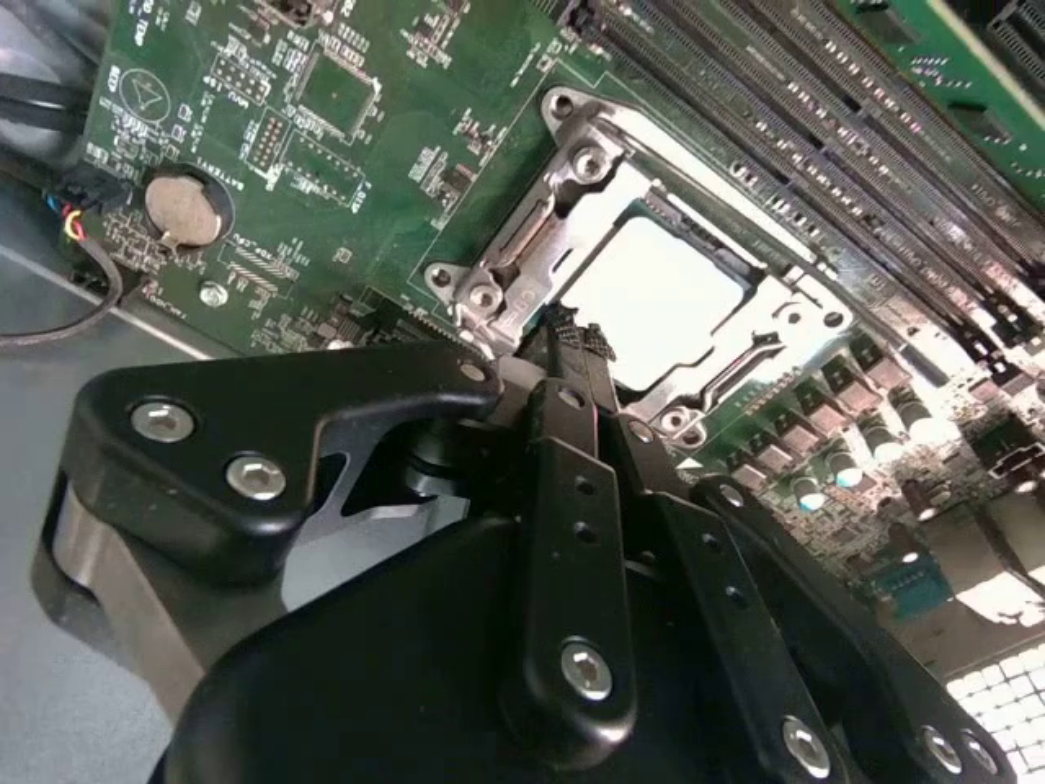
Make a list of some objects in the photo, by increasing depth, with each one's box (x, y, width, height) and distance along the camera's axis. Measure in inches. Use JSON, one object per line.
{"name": "green RAM module", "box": [834, 0, 211, 209], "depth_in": 4.6}
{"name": "green computer motherboard", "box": [83, 0, 962, 591], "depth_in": 6.5}
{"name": "black cable", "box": [0, 74, 91, 39], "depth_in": 6.7}
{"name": "black cable", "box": [0, 96, 87, 36], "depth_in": 6.8}
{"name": "black cable", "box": [0, 237, 124, 113], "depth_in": 6.9}

